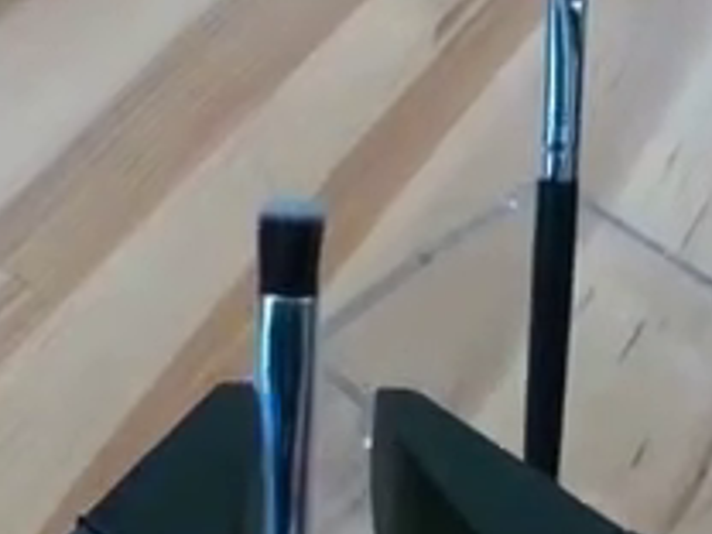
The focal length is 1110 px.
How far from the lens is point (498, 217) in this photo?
0.915 feet

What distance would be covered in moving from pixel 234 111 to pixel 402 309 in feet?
0.231

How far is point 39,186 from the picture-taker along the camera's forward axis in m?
0.256

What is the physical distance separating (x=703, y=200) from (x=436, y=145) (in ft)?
0.229

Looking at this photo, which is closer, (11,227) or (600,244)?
(11,227)

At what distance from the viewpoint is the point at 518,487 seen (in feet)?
0.277

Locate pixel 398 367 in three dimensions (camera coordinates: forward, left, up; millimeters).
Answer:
(245, -9, -22)

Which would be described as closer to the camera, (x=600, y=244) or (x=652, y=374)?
(x=652, y=374)

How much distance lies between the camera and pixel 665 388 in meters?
0.256

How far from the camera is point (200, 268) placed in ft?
0.823

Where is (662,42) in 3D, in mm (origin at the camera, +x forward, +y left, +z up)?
(334, -88, 65)

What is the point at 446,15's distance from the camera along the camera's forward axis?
1.062 feet

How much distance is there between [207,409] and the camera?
98 mm

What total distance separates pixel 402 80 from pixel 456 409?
0.102 m

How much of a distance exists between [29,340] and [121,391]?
2.3 centimetres

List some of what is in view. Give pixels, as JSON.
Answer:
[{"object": "thin brush", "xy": [285, 433]}]

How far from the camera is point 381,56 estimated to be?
30.7 centimetres
